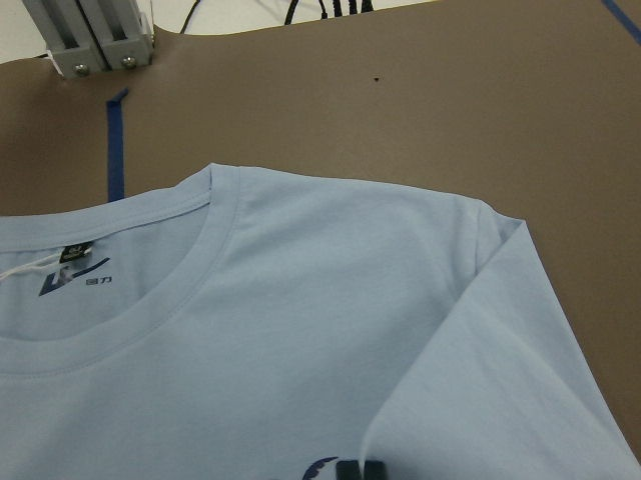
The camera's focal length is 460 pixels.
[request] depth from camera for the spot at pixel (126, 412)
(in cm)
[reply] about 21.9 centimetres
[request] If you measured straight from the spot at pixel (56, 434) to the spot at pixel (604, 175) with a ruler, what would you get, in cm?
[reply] about 33.9 centimetres
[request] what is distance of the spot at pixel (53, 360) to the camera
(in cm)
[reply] about 23.2 centimetres
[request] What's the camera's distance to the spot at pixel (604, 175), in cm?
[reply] about 29.3 centimetres
